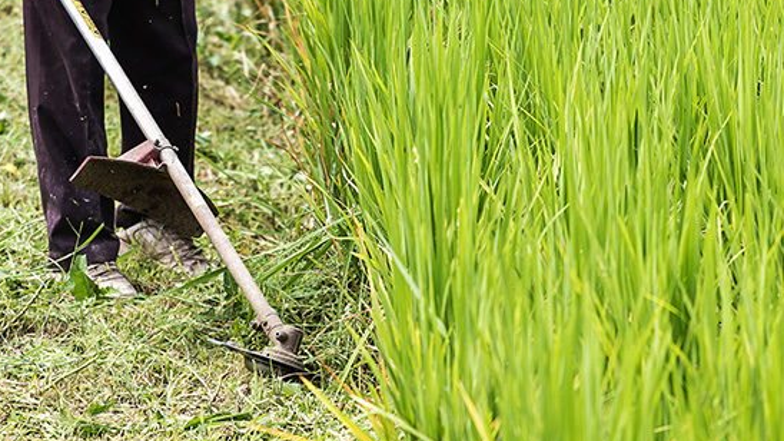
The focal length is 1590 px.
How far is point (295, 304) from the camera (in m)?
3.410
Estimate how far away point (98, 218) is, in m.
3.664
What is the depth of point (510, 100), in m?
2.977
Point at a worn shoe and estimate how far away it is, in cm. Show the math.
Position in the image: (163, 246)
Edges: (118, 229), (209, 267)
Apparent size = sqrt((209 - 118)^2 + (267 - 229)^2) = 99 px
True size ≈ 23.0 cm
Distance = focal length * true size / apparent size = 1590 * 23.0 / 99 = 369.4 cm
